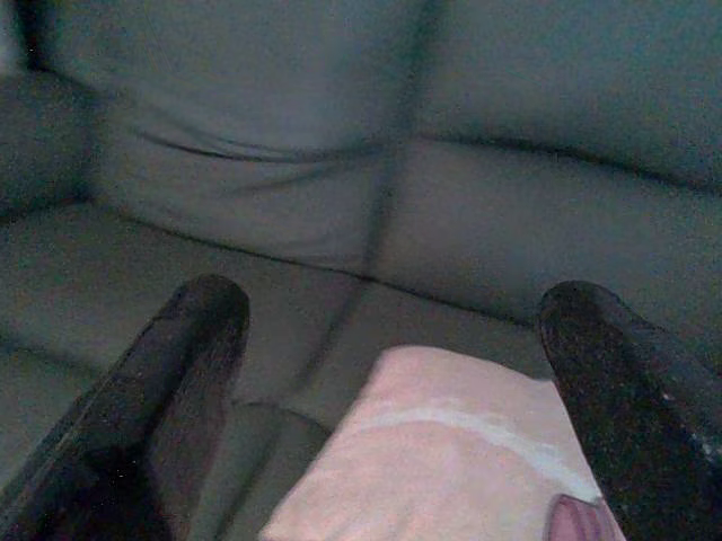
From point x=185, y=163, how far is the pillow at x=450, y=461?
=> About 24.1 inches apart.
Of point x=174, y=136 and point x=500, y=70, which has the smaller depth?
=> Point x=500, y=70, it seems.
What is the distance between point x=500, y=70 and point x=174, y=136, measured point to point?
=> I get 19.8 inches.
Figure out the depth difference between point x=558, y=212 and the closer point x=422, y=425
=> Depth difference is 9.9 inches.
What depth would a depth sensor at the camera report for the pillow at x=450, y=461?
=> Approximately 13.9 inches.
